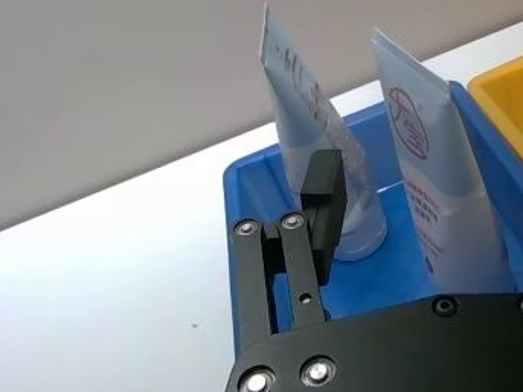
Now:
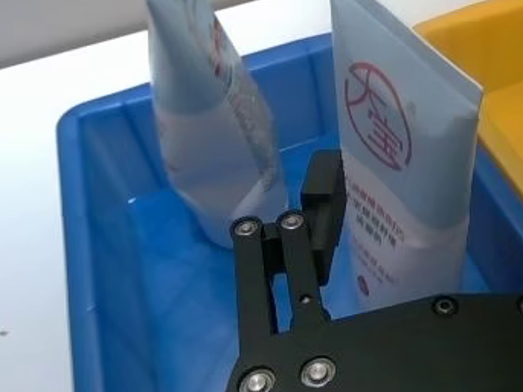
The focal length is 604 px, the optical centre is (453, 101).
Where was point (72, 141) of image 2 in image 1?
[233, 185]
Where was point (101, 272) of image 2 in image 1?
hidden
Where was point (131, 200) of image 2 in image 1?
hidden
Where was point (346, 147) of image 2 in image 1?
[400, 154]
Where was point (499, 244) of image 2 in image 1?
out of view
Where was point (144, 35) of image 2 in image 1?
hidden
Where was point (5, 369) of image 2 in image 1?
[196, 348]
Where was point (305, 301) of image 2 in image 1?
on the gripper
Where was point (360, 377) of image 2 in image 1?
on the gripper
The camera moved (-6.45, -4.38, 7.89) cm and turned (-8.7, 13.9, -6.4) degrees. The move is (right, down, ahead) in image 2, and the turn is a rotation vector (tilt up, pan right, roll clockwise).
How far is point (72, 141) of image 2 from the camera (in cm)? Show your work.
Match in image 1: (233, 185)
Lens distortion: small
Corrected for the turn = (233, 185) rotated by (8.7, -13.9, 6.4) degrees = (45, 60)
Shift in y = 60 - 141 = -81 px
Pixels from centre = 60 - 101 = -41 px
Depth = (focal length × move down - pixels from centre × move ahead) / shift = (604 × (-4.38) - (-41) × 7.89) / (-81) = (-2645.52 - (-323.49)) / (-81) = -2322.03 / (-81) = 28.7 cm
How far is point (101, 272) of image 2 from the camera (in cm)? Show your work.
Match in image 1: hidden, so can't triangulate
Depth by eye ≈ 24.2 cm
